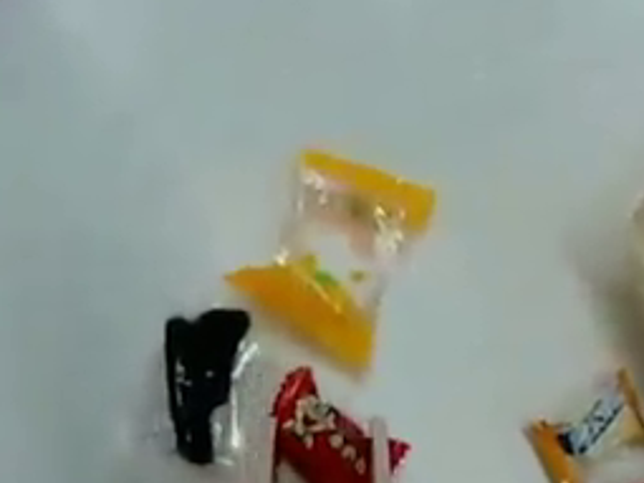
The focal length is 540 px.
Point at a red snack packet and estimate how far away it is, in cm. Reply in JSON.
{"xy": [324, 446], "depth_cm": 14.8}
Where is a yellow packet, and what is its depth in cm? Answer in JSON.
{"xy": [357, 213], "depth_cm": 18.2}
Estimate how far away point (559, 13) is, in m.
0.252
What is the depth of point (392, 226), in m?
0.190
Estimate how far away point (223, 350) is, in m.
0.171
